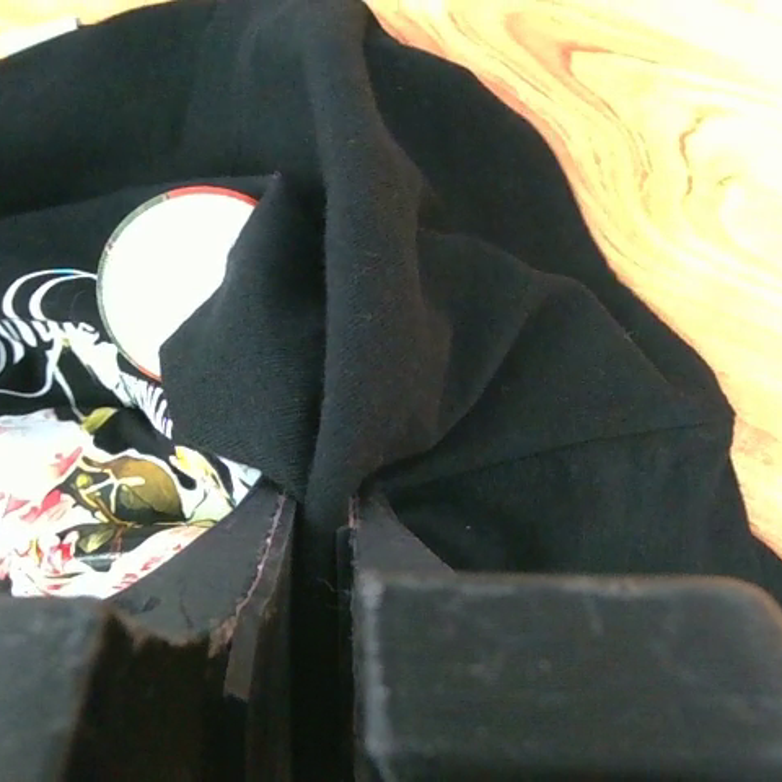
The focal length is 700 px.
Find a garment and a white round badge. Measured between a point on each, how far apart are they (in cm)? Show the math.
Garment: pixel (424, 357), depth ≈ 12.9 cm
White round badge: pixel (160, 276), depth ≈ 13.7 cm
Gap in the image plane ≈ 5.4 cm
Depth gap = 13.7 - 12.9 = 0.8 cm
Total distance = √(gap in the image plane² + depth gap²) = √(5.4² + 0.8²) = 5.5 cm
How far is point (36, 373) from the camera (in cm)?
21.6
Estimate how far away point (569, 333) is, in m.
0.171
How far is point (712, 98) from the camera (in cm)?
18.7
